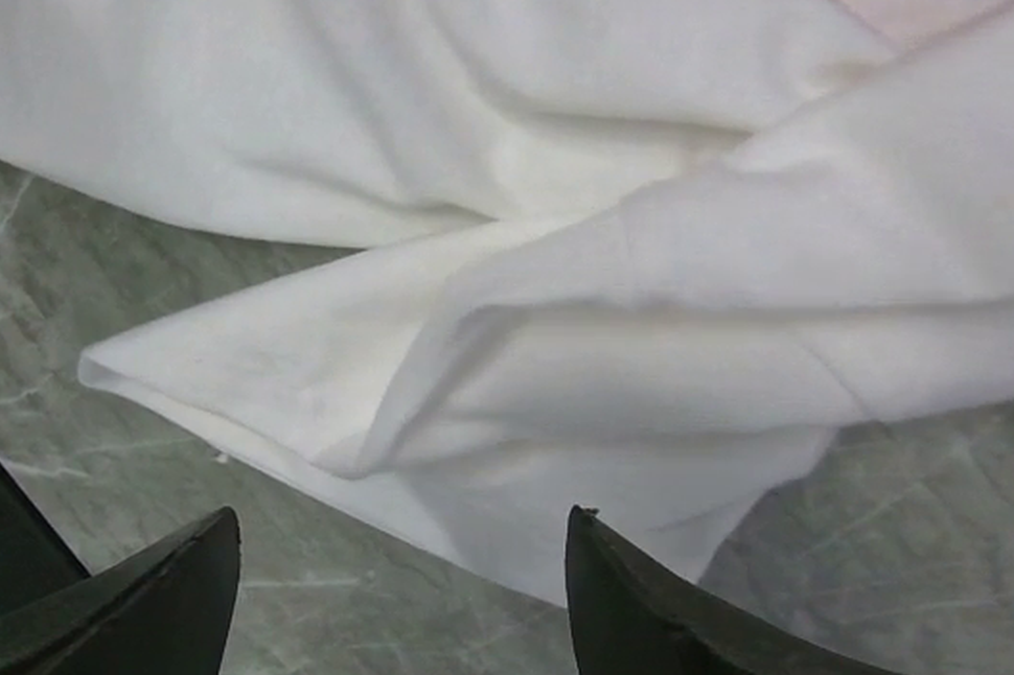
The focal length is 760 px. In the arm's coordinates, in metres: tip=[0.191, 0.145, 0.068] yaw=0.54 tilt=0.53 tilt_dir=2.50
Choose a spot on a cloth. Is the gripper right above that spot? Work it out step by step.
Cloth: at (689, 227)
Going straight down, the gripper lands at: (456, 422)
Gap right in the image ≈ 0.049 m
Gap up in the image ≈ 0.058 m
Image right, in the arm's axes = (cos(yaw), sin(yaw)) = (cos(0.54), sin(0.54)) = (0.858, 0.514)
Image up, in the arm's axes = (-sin(yaw), cos(yaw)) = (-0.514, 0.858)
Move = gap right × image right + gap up × image up = 0.049 × (0.858, 0.514) + 0.058 × (-0.514, 0.858) = (0.012, 0.075) m
Goal = tip + move = (0.191, 0.145) + (0.012, 0.075) = (0.203, 0.220) m
Length of the move = √(0.012² + 0.075²) = 0.076 m
Lined up (within 0.02 m)? 0.076 ≥ 0.02, so no
